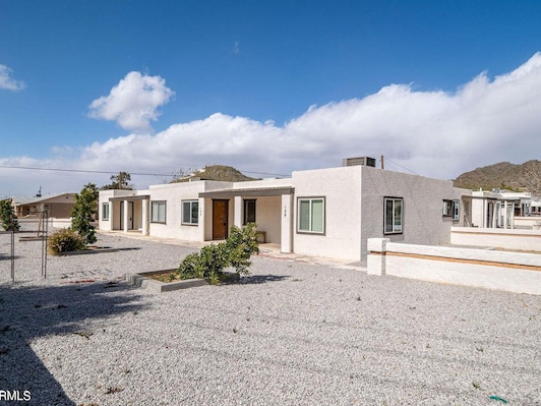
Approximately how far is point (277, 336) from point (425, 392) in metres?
2.15

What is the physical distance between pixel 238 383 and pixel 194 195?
1629 centimetres

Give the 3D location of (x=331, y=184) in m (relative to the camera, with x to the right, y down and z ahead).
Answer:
(2.21, -0.66, 13.48)

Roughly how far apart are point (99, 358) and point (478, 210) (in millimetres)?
24205

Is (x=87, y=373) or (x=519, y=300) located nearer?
(x=87, y=373)

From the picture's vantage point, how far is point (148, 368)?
4154mm

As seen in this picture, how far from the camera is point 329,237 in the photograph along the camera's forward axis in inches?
532

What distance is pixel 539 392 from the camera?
143 inches

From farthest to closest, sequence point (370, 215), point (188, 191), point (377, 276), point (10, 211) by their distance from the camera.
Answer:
point (10, 211) → point (188, 191) → point (370, 215) → point (377, 276)

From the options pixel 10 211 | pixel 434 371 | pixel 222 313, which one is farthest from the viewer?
pixel 10 211

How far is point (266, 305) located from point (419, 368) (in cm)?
325

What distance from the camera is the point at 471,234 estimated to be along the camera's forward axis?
18.4 meters

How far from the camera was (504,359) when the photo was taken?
4.46 m

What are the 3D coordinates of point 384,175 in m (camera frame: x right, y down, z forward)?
(4.29, -1.02, 13.77)

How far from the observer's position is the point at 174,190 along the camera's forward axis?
21.2m

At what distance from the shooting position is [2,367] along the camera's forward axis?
4187 millimetres

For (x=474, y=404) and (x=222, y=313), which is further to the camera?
(x=222, y=313)

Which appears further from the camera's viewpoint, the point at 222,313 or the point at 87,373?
the point at 222,313

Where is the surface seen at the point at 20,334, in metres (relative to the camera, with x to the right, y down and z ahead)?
(-3.46, 1.82, 5.30)

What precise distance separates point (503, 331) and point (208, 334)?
4.39m

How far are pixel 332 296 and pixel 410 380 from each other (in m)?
3.78

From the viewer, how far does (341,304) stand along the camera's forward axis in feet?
23.0

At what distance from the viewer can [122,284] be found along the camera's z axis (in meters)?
8.92
